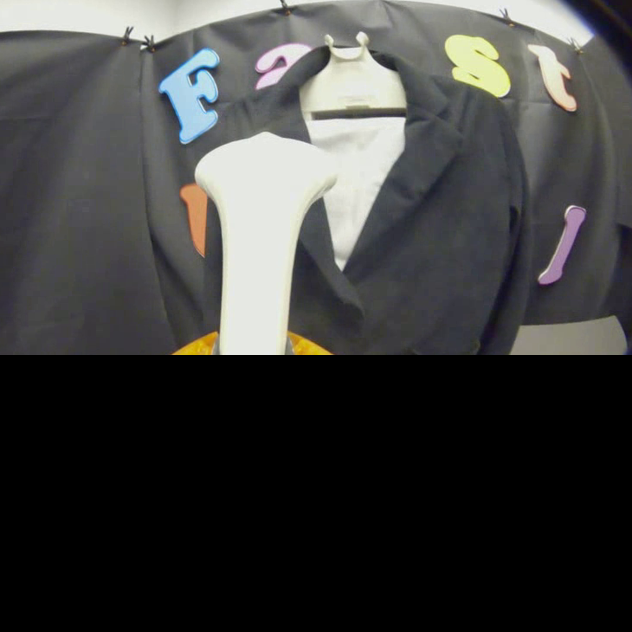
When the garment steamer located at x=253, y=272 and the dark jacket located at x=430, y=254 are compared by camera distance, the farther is the dark jacket.
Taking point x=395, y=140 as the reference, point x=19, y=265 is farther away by 80 mm.
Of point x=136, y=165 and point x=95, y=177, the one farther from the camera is point x=136, y=165.
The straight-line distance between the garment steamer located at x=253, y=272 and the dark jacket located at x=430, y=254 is 231 mm.
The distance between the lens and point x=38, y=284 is 426 mm.
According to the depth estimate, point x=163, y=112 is 907 mm from the camera.
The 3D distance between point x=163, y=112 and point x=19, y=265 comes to 784 mm.
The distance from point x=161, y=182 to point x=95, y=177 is 241 mm.
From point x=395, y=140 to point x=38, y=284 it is 943 mm.
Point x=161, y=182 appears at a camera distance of 863 mm.
